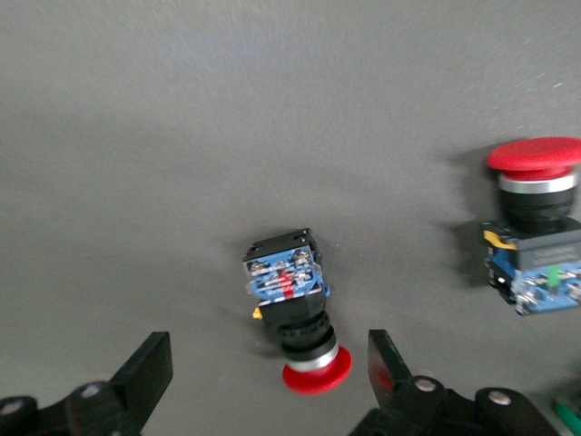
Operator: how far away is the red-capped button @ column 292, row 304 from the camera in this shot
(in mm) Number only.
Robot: 167
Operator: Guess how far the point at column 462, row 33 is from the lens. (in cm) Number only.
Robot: 16.1
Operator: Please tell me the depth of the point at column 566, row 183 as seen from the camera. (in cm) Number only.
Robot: 14.9
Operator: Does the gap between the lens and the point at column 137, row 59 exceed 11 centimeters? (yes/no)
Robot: yes
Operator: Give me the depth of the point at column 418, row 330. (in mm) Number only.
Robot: 205
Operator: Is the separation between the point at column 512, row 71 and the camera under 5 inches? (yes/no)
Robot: no
